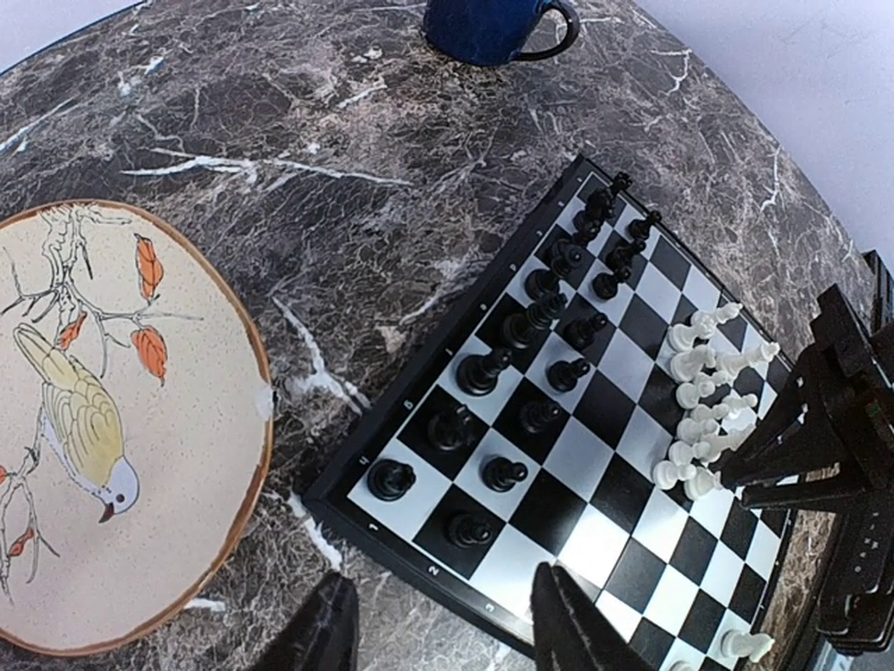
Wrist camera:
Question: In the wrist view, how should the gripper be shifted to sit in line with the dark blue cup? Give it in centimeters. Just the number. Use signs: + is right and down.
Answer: [+3.5, -17.2]

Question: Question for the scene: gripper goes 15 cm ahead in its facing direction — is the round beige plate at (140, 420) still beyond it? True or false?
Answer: false

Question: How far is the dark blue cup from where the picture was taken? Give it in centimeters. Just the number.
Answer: 29.4

